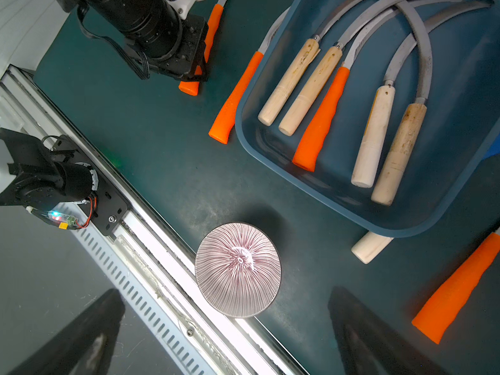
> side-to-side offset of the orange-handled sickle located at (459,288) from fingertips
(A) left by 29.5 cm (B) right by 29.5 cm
B
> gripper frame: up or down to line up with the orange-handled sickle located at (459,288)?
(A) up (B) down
B
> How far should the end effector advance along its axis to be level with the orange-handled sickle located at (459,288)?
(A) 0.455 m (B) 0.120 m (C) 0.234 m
B
